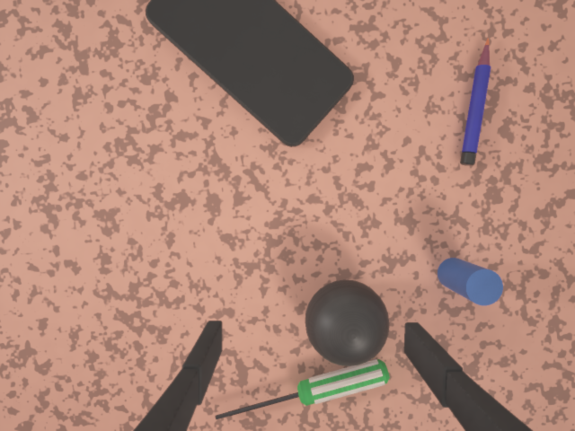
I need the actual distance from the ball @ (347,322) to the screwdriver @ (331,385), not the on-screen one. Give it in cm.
6.9 cm.
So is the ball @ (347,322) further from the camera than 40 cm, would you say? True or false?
False.
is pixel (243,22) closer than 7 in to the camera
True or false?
False.
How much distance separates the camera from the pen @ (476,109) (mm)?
276 mm.
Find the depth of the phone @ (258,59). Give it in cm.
27.6 cm.
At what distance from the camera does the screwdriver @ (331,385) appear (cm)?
27.7 cm.
